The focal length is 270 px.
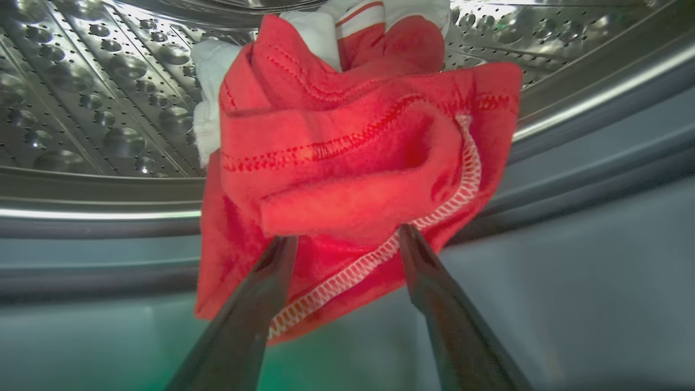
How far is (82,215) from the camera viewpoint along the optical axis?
0.121 metres

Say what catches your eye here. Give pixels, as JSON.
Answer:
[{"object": "steel drum", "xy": [82, 109]}]
